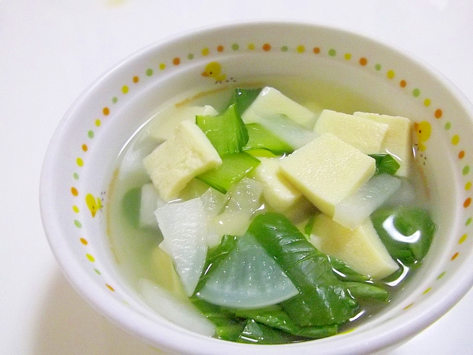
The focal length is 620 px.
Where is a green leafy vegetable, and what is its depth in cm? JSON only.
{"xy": [304, 272], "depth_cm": 18.6}
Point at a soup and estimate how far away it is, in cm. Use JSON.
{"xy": [267, 215], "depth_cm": 20.1}
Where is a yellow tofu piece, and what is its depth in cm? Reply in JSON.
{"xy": [327, 170], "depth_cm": 20.5}
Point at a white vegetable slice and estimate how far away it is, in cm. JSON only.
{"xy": [247, 279], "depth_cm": 18.7}
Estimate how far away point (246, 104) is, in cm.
24.7
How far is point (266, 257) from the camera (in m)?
0.191
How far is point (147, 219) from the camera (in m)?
0.217
